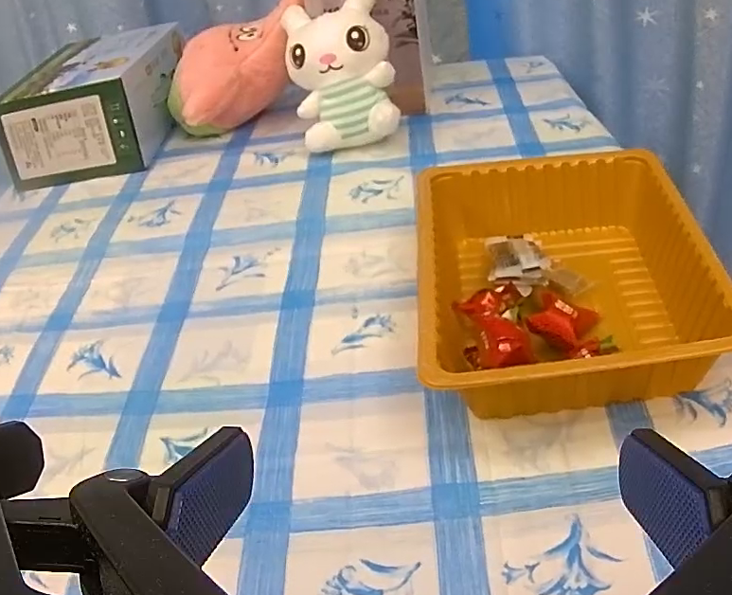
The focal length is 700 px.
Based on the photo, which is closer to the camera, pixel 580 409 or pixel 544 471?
pixel 544 471

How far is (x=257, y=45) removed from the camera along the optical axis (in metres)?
0.866

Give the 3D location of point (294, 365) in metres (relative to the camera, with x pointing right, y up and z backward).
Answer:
(-0.055, -0.052, -0.546)

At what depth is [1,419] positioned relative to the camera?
539mm

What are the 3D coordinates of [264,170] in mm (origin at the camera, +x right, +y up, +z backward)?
(-119, 147, -812)

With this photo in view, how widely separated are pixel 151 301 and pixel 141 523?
1.922ft

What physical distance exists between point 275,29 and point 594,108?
505 millimetres

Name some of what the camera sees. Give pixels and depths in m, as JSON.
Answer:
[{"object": "blue-checked cloth", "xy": [212, 316], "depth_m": 0.610}, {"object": "green box", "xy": [89, 113], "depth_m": 0.823}, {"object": "orange plastic tray", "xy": [686, 222], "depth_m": 0.503}, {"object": "pink plush", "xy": [231, 80], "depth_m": 0.860}, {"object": "white rabbit plush", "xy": [345, 70], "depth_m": 0.773}, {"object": "tall carton", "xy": [411, 23], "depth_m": 0.807}]

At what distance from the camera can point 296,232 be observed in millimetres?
698

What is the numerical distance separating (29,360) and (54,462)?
0.461 ft

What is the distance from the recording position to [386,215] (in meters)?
0.698

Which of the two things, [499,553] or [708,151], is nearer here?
[499,553]

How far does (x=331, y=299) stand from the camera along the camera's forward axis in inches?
23.91

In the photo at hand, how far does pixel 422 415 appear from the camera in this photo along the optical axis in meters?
0.485

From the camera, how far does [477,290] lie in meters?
0.582

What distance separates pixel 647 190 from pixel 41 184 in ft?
2.457

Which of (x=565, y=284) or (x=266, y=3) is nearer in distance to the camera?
(x=565, y=284)

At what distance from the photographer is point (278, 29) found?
0.842 meters
